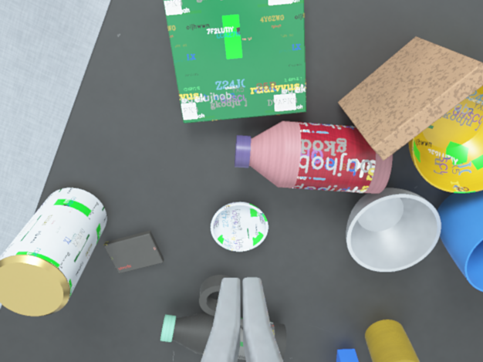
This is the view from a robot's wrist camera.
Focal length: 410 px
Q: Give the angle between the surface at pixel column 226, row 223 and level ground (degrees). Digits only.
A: 0
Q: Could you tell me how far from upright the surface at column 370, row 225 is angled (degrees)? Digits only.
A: 89
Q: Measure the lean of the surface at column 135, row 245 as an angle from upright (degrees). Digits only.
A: 90
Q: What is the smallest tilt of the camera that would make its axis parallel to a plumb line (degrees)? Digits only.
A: 28
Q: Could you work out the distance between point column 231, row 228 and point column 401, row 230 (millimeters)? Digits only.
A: 189
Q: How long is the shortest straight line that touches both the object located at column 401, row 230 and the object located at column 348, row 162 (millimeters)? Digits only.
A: 5
